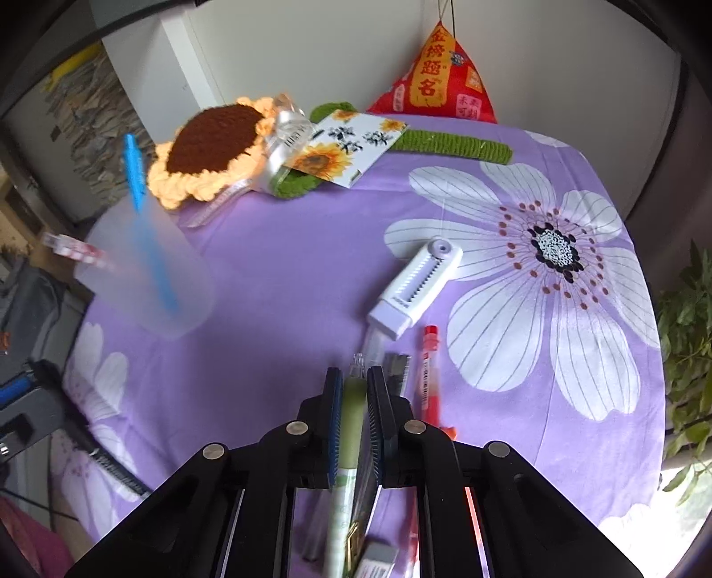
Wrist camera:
Need depth of the spot at pixel (456, 84) from the camera. Reply in plain English. Answer: Roughly 26.9cm from the viewpoint.
The spot at pixel (510, 334) closer than 8cm to the lens? Yes or no? Answer: no
How far does the camera sit from the spot at pixel (302, 108)? Reply in plain English. Answer: Estimated at 48.2cm.
What is the distance between the camera and the spot at pixel (458, 391)? Reply in plain English. Answer: 13.4cm, roughly.
